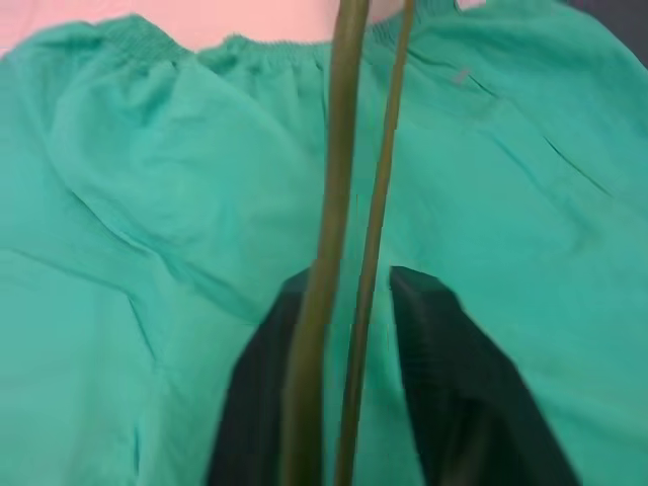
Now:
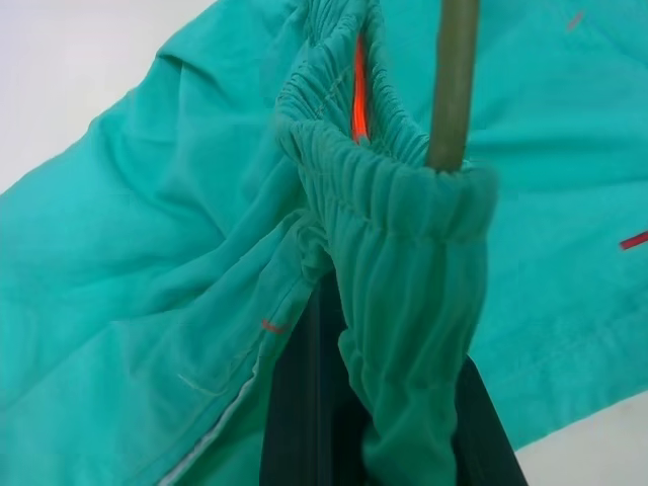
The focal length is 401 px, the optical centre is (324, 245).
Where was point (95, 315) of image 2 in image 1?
out of view
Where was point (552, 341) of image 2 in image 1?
out of view
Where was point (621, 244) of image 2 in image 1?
out of view
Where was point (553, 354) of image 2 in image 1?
out of view
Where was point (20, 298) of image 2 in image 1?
out of view
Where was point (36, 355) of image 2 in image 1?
out of view
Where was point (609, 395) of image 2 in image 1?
out of view
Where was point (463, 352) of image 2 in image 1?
on the gripper
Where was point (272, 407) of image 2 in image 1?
on the gripper
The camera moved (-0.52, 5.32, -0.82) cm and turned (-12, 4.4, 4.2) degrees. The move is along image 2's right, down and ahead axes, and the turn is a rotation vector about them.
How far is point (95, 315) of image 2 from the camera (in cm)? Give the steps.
Same point in image 1: out of view, so can't triangulate
Depth by eye ≈ 14.4 cm
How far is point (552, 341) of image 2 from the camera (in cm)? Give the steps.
Same point in image 1: out of view, so can't triangulate
Depth by eye ≈ 15.8 cm
